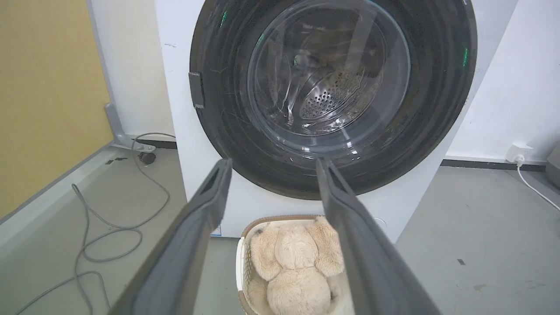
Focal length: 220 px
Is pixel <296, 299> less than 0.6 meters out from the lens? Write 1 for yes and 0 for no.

1

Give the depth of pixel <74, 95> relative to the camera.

0.758 meters.

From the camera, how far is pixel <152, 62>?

0.879 meters.

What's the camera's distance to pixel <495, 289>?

0.567 meters.

